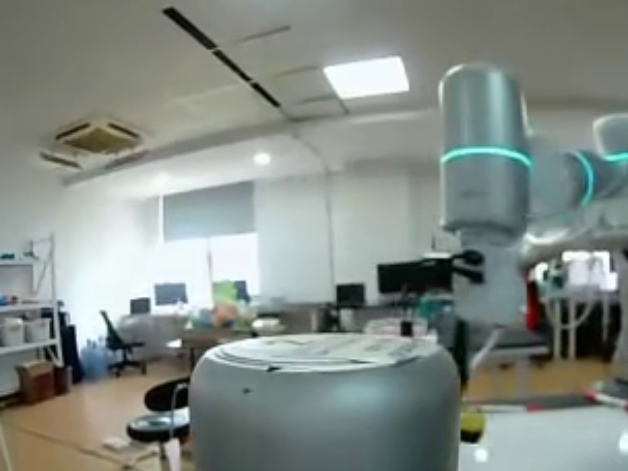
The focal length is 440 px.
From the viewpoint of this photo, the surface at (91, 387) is 13.5 ft away.
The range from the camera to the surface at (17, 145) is 12.1 ft.
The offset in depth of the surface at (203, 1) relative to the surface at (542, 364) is -5.2 ft.
